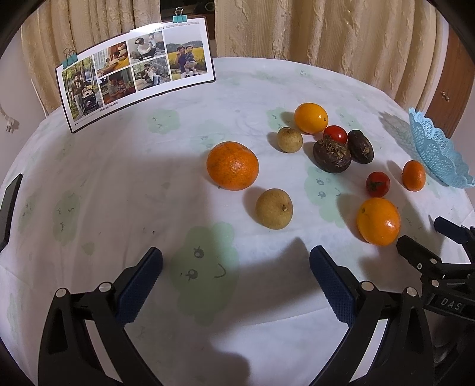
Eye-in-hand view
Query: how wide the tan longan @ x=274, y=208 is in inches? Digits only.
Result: 1.0
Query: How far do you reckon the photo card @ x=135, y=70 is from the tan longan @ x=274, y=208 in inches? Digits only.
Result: 12.6
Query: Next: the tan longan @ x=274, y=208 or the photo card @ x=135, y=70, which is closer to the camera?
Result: tan longan
